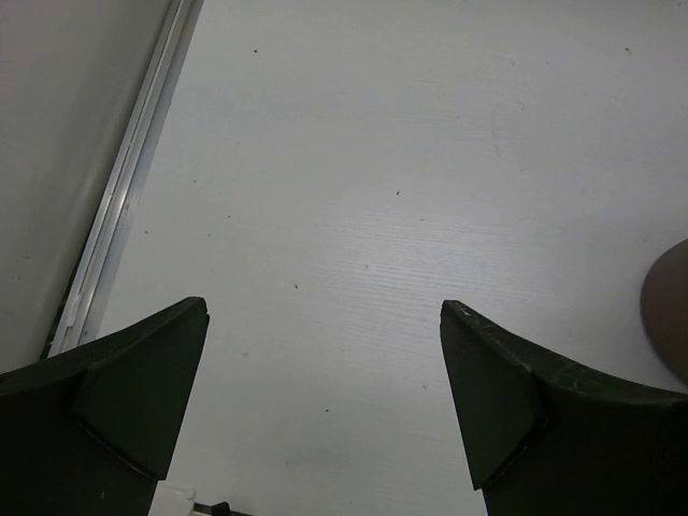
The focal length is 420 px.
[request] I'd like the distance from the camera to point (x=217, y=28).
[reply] 0.514 m
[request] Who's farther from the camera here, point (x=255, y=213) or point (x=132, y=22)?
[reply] point (x=132, y=22)
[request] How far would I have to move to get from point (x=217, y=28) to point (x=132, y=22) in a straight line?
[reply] 0.103 m
